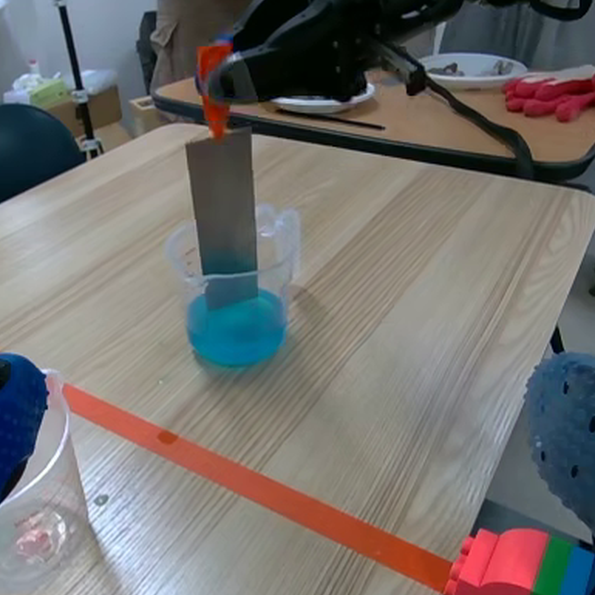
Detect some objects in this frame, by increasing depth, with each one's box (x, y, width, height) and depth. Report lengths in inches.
1. clear plastic cup: [165, 204, 135, 162], 17.0 in
2. white plate: [272, 83, 104, 31], 34.6 in
3. white plate: [420, 53, 107, 37], 39.6 in
4. cardboard box: [130, 96, 35, 40], 80.8 in
5. cardboard box: [46, 87, 76, 49], 91.1 in

